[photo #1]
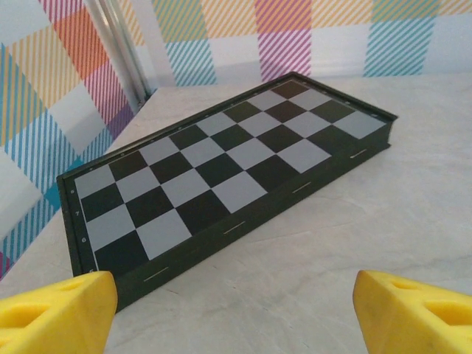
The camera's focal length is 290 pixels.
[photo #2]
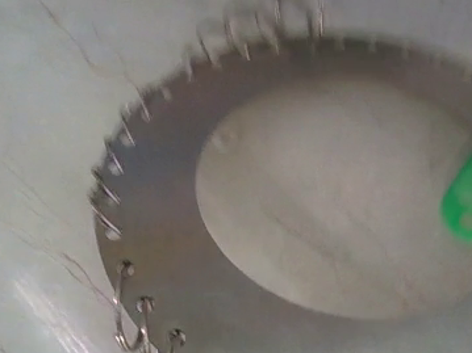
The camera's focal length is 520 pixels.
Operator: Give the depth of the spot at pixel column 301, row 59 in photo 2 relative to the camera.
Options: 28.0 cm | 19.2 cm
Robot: 19.2 cm
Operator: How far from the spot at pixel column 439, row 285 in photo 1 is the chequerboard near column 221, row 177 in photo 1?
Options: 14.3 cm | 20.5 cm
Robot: 20.5 cm
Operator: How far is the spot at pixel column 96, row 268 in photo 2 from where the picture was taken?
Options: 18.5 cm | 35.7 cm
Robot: 18.5 cm
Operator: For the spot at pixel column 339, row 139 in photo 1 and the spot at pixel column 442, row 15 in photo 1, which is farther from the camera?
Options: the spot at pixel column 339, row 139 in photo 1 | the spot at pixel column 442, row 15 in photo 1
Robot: the spot at pixel column 442, row 15 in photo 1
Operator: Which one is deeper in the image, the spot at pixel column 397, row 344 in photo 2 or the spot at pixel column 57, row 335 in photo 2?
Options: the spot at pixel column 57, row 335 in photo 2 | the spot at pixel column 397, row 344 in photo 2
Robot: the spot at pixel column 57, row 335 in photo 2
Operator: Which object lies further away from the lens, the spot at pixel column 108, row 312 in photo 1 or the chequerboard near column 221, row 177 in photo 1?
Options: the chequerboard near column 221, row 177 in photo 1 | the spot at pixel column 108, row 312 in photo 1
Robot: the chequerboard near column 221, row 177 in photo 1
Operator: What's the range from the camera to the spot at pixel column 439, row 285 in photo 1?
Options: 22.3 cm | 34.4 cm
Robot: 22.3 cm
